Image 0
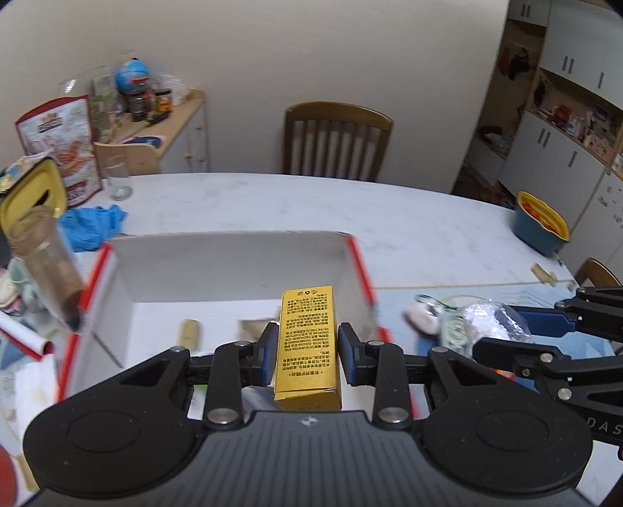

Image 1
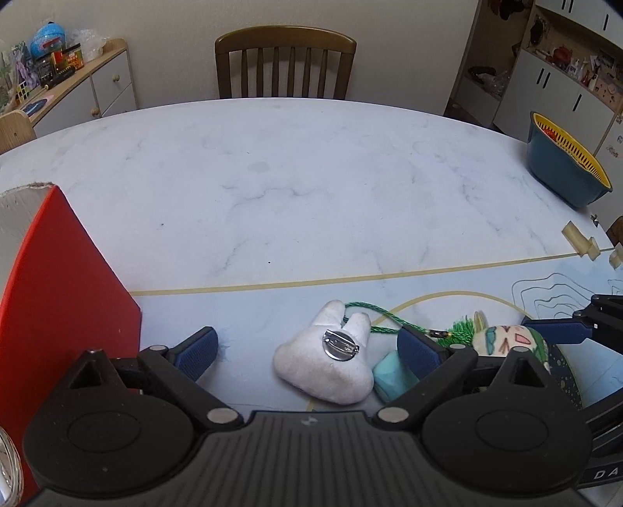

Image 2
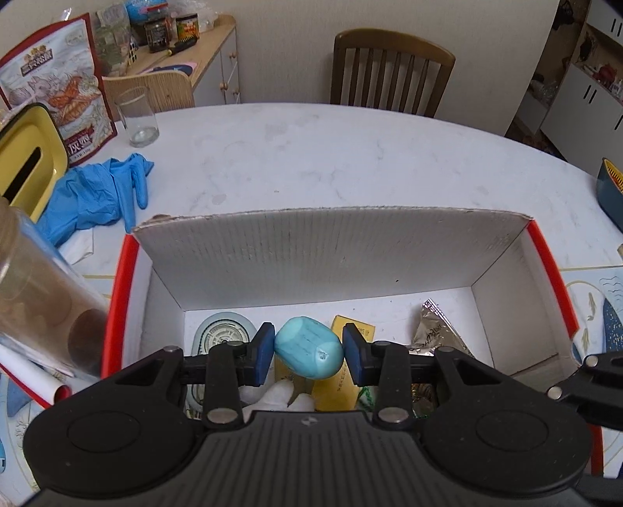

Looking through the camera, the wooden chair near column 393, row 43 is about 76.4 centimeters away.
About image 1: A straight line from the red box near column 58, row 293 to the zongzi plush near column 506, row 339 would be 22.0 centimeters long.
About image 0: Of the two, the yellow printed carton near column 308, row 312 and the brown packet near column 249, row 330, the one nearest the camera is the yellow printed carton.
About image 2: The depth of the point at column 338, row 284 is 22.3 centimeters.
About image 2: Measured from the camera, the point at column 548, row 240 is 31.3 centimeters away.
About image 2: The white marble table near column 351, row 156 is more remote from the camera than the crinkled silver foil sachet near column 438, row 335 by 16.3 centimeters.
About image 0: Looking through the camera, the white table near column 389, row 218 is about 54.6 centimeters away.
